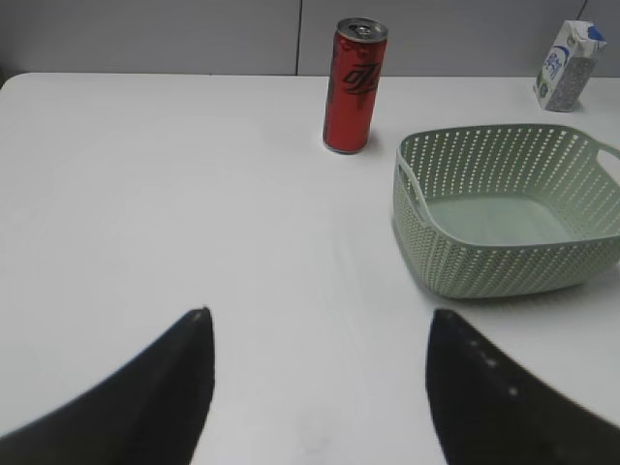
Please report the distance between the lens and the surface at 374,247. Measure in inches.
About 18.4in.
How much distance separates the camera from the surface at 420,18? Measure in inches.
About 25.4in.
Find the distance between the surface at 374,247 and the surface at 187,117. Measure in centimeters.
About 29.9cm.
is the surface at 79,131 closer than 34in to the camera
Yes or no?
Yes.
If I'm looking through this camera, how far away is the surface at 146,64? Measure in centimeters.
About 65.9cm.
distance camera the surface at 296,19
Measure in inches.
About 24.8in.
